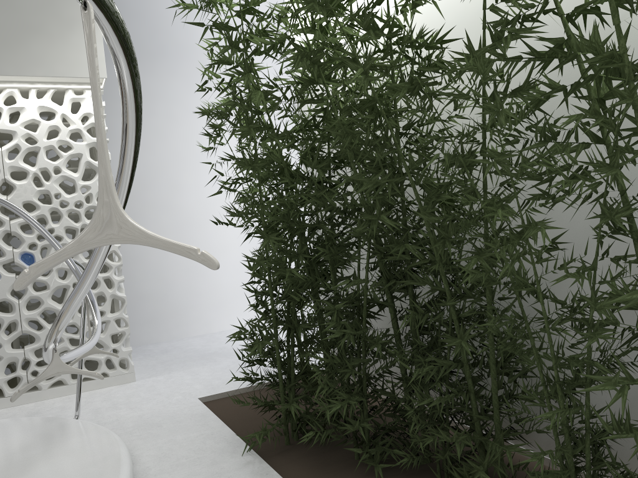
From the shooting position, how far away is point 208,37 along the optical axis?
28.4 feet

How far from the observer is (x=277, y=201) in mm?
3531

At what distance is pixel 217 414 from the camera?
4586 millimetres

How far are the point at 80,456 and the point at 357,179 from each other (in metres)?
2.42

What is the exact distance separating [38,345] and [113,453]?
258 centimetres

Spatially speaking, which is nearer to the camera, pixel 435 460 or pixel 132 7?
pixel 435 460

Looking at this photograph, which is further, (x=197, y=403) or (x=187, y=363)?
(x=187, y=363)

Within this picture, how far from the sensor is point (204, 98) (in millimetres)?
8611

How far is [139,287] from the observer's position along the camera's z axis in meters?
8.08

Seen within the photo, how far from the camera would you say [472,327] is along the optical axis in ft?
8.57

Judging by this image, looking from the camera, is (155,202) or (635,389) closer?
(635,389)

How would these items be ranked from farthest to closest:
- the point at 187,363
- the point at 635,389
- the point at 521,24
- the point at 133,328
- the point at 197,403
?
the point at 133,328 > the point at 187,363 > the point at 197,403 > the point at 635,389 > the point at 521,24

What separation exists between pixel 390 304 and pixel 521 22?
5.35ft

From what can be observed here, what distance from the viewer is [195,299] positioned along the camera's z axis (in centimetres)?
844

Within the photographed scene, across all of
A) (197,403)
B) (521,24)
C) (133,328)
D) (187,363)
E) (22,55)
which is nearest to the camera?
(521,24)

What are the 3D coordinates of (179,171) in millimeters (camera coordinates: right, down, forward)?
(-2118, -1028, 8403)

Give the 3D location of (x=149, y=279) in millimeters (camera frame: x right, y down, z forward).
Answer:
(-2496, 602, 8152)

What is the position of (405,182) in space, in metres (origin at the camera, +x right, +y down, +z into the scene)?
(0.62, -0.41, 3.98)

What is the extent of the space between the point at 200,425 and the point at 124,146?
3.01 meters

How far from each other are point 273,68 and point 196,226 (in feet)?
9.64

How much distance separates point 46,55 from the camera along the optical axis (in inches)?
206

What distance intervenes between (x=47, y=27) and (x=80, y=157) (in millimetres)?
1269

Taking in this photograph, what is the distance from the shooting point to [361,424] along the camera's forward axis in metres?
3.16
